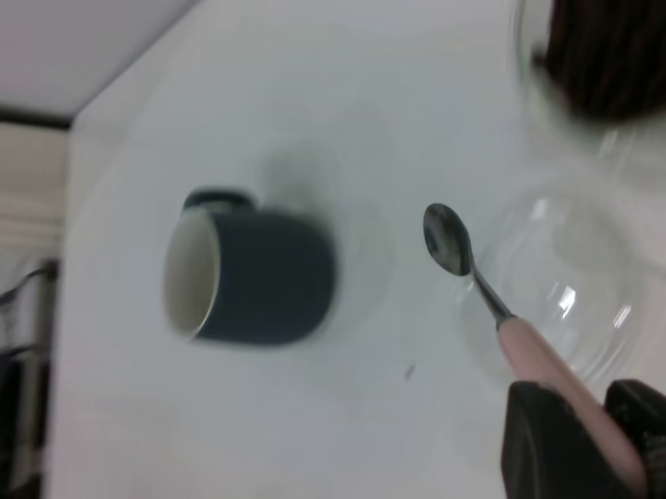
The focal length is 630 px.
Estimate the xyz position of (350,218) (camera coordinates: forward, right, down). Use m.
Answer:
(0.403, 0.014, -0.024)

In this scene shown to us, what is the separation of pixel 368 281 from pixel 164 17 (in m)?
0.398

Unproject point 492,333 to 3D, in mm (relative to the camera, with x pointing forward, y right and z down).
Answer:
(312, 81, 38)

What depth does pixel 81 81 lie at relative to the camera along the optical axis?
2.523 ft

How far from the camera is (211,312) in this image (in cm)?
35.9

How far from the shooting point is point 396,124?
374 millimetres

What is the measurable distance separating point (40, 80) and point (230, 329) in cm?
54.6

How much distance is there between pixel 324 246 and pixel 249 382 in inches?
5.38

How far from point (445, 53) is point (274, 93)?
17.2 cm

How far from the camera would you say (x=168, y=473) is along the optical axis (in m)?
0.573

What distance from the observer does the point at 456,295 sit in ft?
1.089

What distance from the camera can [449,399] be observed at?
1.089 ft

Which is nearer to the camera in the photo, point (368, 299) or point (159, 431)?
point (368, 299)

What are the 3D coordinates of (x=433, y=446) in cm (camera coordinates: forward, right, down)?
(33.8, 5.6, 10.1)

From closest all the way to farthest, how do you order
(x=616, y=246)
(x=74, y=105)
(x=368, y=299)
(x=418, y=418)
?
(x=616, y=246)
(x=418, y=418)
(x=368, y=299)
(x=74, y=105)

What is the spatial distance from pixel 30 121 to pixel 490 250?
767mm

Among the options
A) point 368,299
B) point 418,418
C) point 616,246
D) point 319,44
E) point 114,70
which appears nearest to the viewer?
point 616,246

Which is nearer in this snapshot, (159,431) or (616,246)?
(616,246)

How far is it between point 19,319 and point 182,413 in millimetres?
881

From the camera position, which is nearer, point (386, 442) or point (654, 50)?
point (654, 50)

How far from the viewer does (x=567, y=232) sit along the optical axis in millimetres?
285

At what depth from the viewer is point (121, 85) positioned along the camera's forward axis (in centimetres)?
74.2

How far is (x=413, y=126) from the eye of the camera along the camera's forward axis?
363 mm
